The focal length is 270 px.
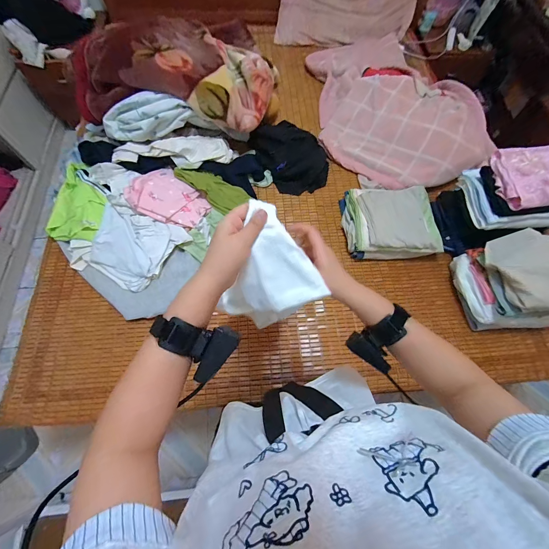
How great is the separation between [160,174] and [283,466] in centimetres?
102.9

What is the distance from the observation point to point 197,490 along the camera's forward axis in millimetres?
264

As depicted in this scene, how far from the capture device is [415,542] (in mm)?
175

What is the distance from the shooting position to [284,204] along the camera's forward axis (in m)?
1.077

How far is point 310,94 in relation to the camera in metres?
1.392

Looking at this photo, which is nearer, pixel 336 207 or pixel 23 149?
pixel 336 207

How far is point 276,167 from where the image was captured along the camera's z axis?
1.089 m

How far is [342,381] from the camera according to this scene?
0.523 m

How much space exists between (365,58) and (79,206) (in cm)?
147.7

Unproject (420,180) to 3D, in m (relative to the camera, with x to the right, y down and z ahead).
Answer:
(0.601, -0.384, 1.117)

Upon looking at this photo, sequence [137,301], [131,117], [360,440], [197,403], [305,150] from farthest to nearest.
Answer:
[305,150]
[131,117]
[137,301]
[197,403]
[360,440]

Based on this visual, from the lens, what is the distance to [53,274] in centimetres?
91.7

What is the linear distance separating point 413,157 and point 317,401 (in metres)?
1.079

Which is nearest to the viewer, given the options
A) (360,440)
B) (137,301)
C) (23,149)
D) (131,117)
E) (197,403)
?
(360,440)

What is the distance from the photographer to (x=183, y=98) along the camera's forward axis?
90.8 centimetres

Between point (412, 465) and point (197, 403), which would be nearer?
point (412, 465)

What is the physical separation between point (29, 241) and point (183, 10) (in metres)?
1.585

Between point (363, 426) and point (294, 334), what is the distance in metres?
0.589

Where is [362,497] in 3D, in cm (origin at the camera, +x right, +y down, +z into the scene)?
(7.1, 18.0, 21.9)

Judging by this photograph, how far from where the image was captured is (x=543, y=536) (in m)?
0.158

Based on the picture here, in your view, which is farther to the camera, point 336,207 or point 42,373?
point 336,207

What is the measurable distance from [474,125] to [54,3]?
7.457 feet

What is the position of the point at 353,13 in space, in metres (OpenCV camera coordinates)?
(0.438, -1.442, 1.502)
